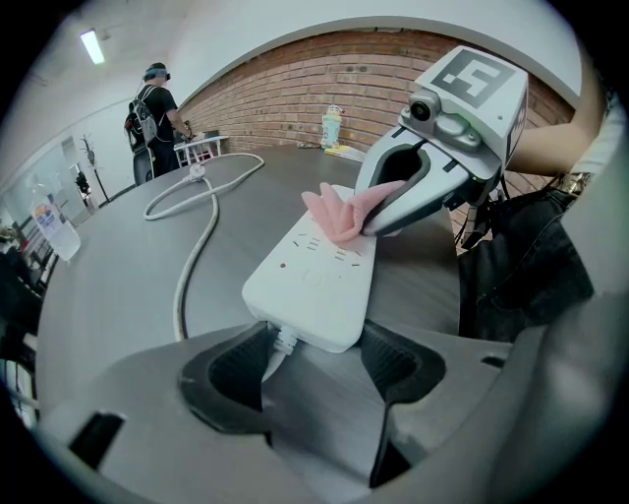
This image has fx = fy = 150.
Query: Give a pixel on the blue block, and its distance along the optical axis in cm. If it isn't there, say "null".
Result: null
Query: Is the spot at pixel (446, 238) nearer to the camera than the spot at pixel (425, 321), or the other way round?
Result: spot at pixel (425, 321)
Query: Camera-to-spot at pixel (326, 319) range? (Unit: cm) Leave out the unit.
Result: 8.6
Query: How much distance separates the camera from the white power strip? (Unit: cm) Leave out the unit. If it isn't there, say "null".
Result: 10.4
